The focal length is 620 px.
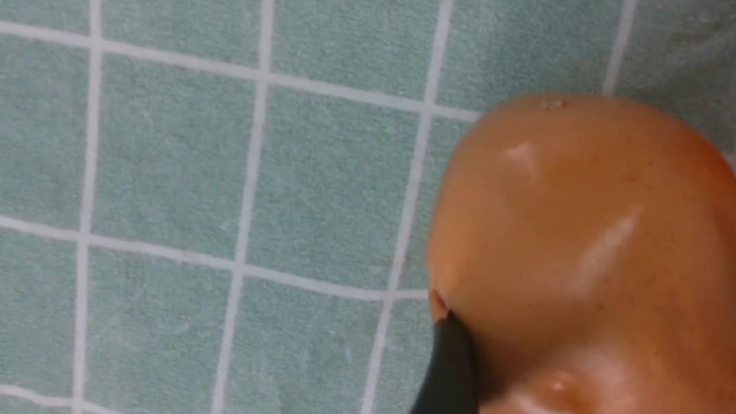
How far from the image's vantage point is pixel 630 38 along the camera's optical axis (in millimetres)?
148

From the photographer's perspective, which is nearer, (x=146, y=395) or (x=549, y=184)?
(x=549, y=184)

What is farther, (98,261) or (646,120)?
(98,261)

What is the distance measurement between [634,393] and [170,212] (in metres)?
0.12

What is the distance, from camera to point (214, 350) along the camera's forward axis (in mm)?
168

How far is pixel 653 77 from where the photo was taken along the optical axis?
150mm

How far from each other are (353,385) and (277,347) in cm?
2.3

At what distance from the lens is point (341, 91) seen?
15.3 centimetres

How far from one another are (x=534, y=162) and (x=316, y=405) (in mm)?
101

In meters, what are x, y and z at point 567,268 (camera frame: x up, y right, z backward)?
(-0.010, 0.031, -0.096)

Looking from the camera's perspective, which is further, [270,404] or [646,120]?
[270,404]

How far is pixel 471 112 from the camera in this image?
0.15 metres

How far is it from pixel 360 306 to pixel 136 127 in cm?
7.2

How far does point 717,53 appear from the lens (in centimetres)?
14.8

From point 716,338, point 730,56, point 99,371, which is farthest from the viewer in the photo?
point 99,371

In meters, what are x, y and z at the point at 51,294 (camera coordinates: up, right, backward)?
(-0.023, -0.083, -0.167)

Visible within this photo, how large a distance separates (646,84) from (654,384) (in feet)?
0.28

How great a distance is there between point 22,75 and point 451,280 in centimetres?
11.6

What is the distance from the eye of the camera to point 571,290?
0.10 m

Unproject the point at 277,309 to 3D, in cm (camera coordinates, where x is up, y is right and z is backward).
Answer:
(-2.7, -2.4, -16.6)

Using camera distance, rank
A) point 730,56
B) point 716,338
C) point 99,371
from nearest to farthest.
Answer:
point 716,338, point 730,56, point 99,371

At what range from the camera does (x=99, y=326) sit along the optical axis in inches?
6.62

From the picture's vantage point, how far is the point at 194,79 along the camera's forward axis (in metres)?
0.15
